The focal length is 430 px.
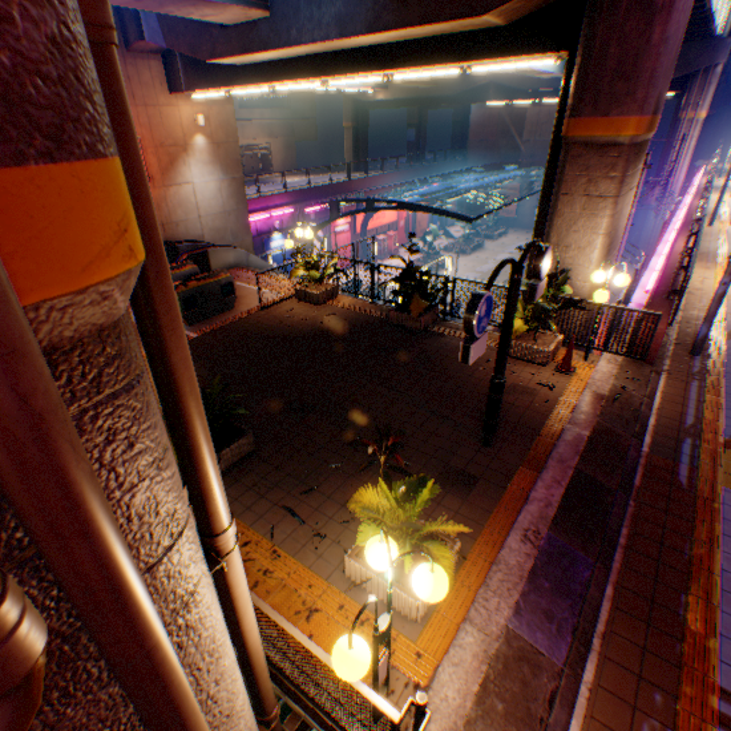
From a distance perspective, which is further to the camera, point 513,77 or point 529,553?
point 513,77

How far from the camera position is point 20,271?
1.05m

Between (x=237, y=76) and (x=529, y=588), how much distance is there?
17725 mm

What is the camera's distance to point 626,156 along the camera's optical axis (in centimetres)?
945

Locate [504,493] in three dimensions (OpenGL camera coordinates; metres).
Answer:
(2.12, -1.99, -6.59)

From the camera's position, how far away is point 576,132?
960cm

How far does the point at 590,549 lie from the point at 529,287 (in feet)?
13.2

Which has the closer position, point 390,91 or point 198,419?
point 198,419

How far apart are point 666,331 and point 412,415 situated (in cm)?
835

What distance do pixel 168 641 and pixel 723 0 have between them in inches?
1532

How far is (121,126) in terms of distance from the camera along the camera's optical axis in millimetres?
1586

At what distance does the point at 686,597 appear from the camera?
5364 millimetres

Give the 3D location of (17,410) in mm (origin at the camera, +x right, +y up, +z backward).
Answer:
(-745, -97, -876)

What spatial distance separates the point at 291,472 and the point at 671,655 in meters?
5.34

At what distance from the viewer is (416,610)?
4.69 meters

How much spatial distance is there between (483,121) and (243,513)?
177 feet

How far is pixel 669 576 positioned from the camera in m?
5.62

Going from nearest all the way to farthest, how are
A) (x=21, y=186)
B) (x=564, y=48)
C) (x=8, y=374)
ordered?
(x=8, y=374) → (x=21, y=186) → (x=564, y=48)

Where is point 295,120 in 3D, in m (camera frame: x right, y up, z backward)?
(-9.03, 31.11, -54.82)

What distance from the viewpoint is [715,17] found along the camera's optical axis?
25.0 meters

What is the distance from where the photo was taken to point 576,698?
4389 millimetres

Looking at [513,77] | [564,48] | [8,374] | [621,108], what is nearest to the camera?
[8,374]

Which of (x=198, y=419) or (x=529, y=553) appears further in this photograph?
(x=529, y=553)
